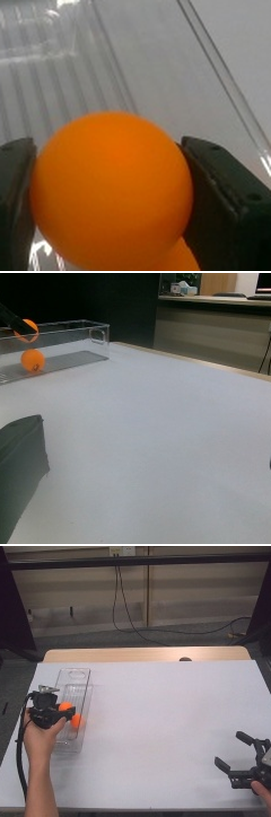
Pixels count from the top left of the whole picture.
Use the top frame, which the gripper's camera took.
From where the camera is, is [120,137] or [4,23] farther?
[4,23]

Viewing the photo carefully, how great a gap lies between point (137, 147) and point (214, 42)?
0.570ft

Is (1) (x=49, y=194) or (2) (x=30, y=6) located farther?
(2) (x=30, y=6)

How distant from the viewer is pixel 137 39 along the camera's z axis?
0.221 meters

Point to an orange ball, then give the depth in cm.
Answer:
(111, 190), 6.8 cm

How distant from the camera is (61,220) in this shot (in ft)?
0.239

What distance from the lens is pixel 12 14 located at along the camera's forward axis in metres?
0.211

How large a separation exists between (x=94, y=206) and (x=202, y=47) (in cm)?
17.6

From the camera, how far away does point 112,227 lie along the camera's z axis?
0.069 meters

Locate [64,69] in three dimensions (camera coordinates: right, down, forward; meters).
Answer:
(-0.039, -0.036, 0.201)

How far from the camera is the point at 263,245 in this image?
73mm

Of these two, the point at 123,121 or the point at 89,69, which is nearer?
the point at 123,121

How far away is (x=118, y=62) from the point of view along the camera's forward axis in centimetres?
21.0

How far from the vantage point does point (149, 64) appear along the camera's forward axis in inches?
8.39

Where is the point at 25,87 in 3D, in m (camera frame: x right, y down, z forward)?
(-0.058, -0.025, 0.191)

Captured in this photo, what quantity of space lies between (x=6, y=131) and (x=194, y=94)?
0.101 m

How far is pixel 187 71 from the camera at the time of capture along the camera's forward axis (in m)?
0.216
